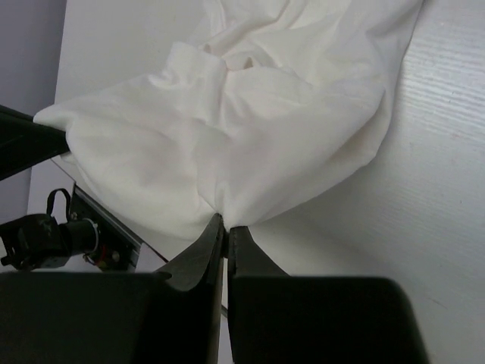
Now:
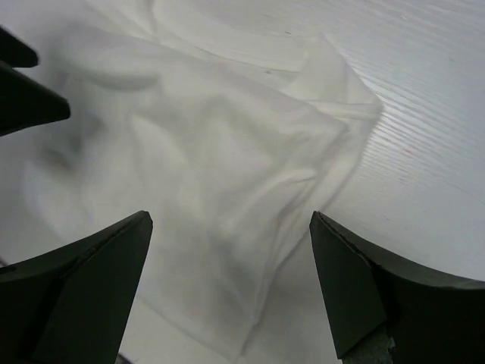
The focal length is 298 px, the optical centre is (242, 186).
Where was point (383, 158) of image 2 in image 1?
[433, 144]
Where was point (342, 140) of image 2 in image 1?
[395, 133]
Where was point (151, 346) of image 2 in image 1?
hidden
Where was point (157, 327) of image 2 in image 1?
hidden
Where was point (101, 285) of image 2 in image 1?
on the gripper
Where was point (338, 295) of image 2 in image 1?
on the gripper
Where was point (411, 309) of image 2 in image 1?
on the gripper
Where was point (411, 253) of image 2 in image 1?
[467, 224]
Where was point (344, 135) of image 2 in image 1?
[396, 129]
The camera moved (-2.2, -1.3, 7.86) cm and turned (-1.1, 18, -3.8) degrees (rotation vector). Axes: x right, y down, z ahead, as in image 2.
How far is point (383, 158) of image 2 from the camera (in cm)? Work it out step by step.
Same point in image 1: (433, 144)
Lens distortion: small
Without the rotation = (433, 144) rotated by (1.1, -18, 3.8) degrees = (322, 152)
Parallax in x = 322 − 383 = -61 px
Pixels from centre = 322 − 242 = 80 px
Depth = (focal length × move right − pixels from centre × move ahead) ÷ parallax = (298 × (-2.2) − 80 × 7.86) ÷ (-61) = (-655.6 − 628.8) ÷ (-61) = -1284.4 ÷ (-61) = 21.1 cm
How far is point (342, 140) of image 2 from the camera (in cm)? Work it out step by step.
Same point in image 1: (395, 133)
Lens distortion: small
Without the rotation = (395, 133) rotated by (1.1, -18, 3.8) degrees = (293, 139)
Parallax in x = 293 − 342 = -49 px
Pixels from centre = 293 − 242 = 51 px
Depth = (focal length × move right − pixels from centre × move ahead) ÷ parallax = (298 × (-2.2) − 51 × 7.86) ÷ (-49) = (-655.6 − 400.86) ÷ (-49) = -1056.46 ÷ (-49) = 21.6 cm
